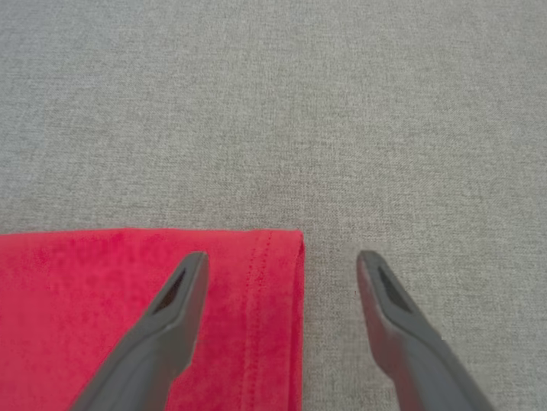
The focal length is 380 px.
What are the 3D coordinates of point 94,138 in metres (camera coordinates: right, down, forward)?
(-0.086, -0.032, 0.185)

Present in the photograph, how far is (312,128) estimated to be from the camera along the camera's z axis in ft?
0.609

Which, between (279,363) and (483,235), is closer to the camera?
(279,363)

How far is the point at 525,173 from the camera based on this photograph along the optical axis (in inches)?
6.89

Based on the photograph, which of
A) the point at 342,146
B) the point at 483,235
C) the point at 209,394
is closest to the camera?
the point at 209,394

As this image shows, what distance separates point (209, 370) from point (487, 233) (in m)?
0.129

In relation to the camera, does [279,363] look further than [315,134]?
No

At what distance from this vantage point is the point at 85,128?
0.187m

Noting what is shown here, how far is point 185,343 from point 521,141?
18.7cm

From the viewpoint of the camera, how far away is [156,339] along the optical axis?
0.076m

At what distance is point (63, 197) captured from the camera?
0.169 m

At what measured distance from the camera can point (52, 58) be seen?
0.699ft

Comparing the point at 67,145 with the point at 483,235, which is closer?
the point at 483,235

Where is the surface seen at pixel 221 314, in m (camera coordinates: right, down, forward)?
(-0.019, 0.040, 0.138)

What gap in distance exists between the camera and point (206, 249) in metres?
0.147

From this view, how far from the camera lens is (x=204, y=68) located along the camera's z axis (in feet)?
0.680

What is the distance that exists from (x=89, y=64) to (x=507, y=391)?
0.250 meters

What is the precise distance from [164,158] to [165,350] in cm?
11.7

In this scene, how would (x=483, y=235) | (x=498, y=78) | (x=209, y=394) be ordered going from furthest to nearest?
(x=498, y=78), (x=483, y=235), (x=209, y=394)

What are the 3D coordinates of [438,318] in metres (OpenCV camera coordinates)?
(0.065, 0.044, 0.143)

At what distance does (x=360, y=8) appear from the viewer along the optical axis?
0.238 meters

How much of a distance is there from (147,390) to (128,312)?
0.244 ft

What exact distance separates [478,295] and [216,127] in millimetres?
140
